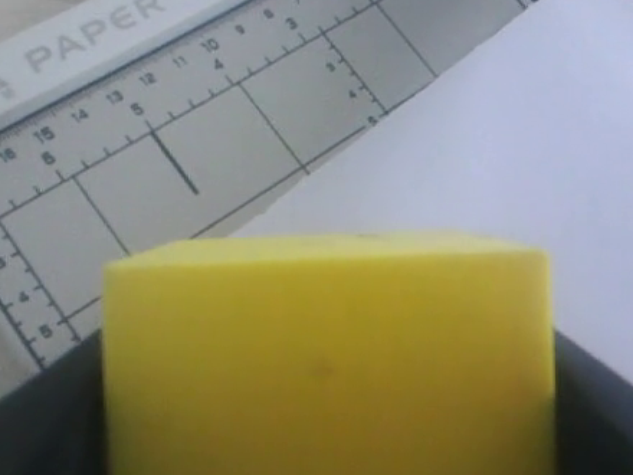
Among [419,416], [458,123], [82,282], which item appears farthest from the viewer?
[458,123]

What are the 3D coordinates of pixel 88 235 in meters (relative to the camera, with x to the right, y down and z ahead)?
(-0.056, -0.001, 0.177)

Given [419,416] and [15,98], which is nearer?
[419,416]

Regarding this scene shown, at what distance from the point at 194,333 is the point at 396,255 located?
28 mm

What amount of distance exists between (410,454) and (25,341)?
108 mm

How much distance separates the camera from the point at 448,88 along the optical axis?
20.4 centimetres

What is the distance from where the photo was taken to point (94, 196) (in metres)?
0.180

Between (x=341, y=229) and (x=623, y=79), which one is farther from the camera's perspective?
(x=623, y=79)

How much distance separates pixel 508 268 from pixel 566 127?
0.125 metres

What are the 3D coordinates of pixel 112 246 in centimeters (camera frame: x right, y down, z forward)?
(-5.0, 0.2, 17.6)

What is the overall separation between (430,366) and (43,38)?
140 millimetres

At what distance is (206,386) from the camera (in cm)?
9.3

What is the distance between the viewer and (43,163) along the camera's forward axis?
180mm

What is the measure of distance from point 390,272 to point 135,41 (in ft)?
0.403

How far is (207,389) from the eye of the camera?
9.3cm

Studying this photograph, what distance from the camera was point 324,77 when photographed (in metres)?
0.200

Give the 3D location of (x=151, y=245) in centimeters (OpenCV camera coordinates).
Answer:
(-4.1, 0.2, 17.8)

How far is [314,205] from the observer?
0.614 ft

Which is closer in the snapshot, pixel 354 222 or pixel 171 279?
pixel 171 279

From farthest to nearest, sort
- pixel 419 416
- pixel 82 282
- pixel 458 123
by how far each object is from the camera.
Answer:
pixel 458 123, pixel 82 282, pixel 419 416

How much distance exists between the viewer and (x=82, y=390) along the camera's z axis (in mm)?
93

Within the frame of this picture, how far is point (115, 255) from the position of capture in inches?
6.92

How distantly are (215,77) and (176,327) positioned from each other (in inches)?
4.58
